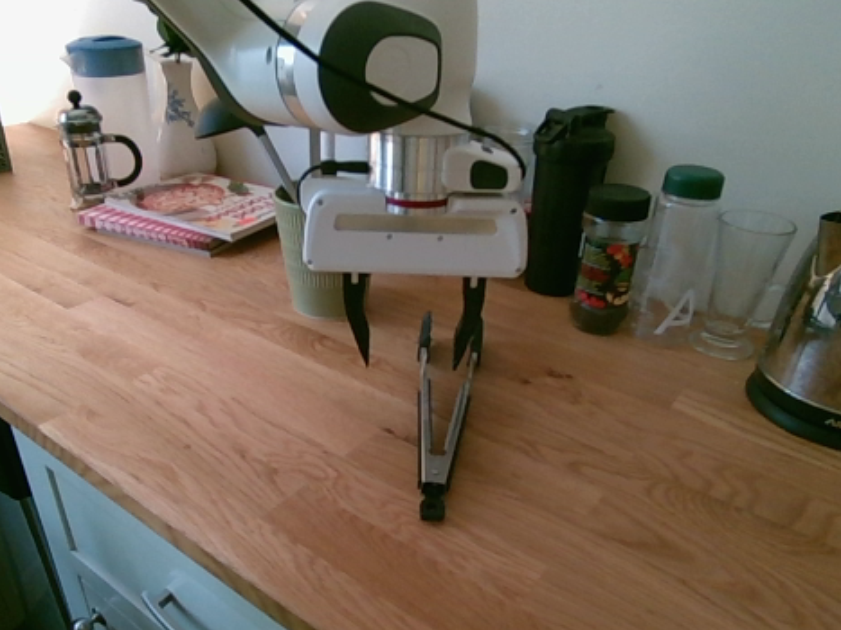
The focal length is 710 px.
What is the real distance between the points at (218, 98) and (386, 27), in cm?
16.5
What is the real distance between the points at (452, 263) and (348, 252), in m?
0.093
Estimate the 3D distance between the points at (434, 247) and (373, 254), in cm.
5.4
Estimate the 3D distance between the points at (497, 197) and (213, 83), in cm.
24.6
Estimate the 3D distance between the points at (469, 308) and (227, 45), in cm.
29.7
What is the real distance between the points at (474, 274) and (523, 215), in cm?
6.9
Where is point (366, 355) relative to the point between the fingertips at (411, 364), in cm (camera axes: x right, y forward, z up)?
-4.4, -1.2, 0.9
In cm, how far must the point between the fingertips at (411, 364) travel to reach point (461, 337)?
5.9
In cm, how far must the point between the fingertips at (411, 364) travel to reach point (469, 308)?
8.2
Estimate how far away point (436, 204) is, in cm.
59.9
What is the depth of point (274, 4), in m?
0.516
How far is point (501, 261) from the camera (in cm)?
62.3
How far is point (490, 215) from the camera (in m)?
0.610
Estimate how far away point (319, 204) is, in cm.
61.6
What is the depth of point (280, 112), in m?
0.533
